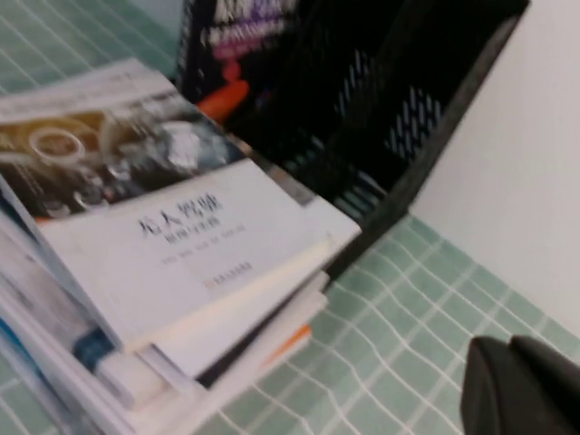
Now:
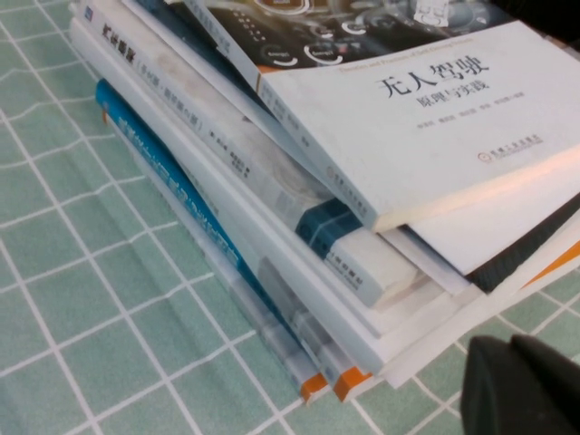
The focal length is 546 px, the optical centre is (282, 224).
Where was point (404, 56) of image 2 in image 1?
[158, 197]
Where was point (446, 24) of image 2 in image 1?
[194, 165]
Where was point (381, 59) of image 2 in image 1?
[140, 201]
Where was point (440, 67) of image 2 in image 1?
[186, 206]
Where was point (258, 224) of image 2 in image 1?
[40, 349]
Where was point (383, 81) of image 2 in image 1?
[140, 222]
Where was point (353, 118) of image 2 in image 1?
[115, 260]
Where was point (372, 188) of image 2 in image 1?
[125, 321]
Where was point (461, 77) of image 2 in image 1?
[201, 214]
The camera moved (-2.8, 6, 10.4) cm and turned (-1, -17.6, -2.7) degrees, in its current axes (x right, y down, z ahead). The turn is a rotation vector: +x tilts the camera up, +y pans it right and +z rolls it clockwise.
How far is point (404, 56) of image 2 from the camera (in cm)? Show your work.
Match in image 1: (158, 197)
Lens distortion: small
Without the rotation = (158, 197) rotated by (1, 17.6, 2.7) degrees = (329, 186)
Disparity in y = 186 - 56 = 130 px
Pixels from centre = 186 - 224 = -38 px
Depth = (focal length * move down - pixels from centre * move ahead) / disparity = (546 * 6 - (-38) * 10.4) / 130 = (3276 - (-395.2)) / 130 = 3671.2 / 130 = 28.2 cm
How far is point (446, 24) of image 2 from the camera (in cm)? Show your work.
Match in image 1: (194, 165)
Lens distortion: small
Without the rotation = (194, 165) rotated by (1, 17.6, 2.7) degrees = (366, 155)
Disparity in y = 155 - 24 = 131 px
Pixels from centre = 155 - 224 = -69 px
Depth = (focal length * move down - pixels from centre * move ahead) / disparity = (546 * 6 - (-69) * 10.4) / 131 = (3276 - (-717.6)) / 131 = 3993.6 / 131 = 30.5 cm
